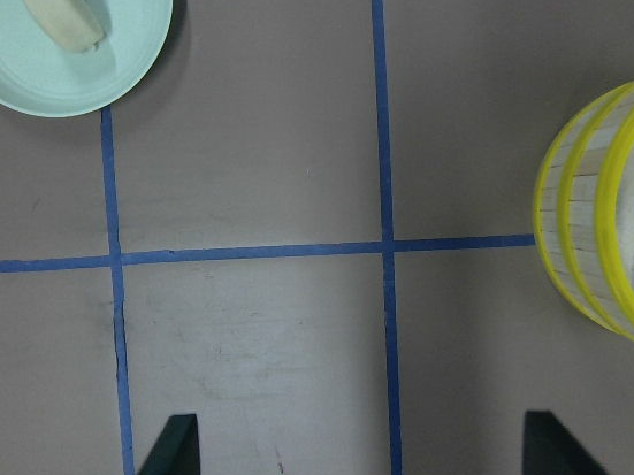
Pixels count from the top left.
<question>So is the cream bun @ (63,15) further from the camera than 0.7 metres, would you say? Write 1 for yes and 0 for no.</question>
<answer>0</answer>
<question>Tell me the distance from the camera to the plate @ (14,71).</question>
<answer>~0.464 metres.</answer>
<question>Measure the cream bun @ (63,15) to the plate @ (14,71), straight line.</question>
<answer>~0.085 metres.</answer>
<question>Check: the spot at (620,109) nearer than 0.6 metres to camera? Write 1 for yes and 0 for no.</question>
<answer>1</answer>
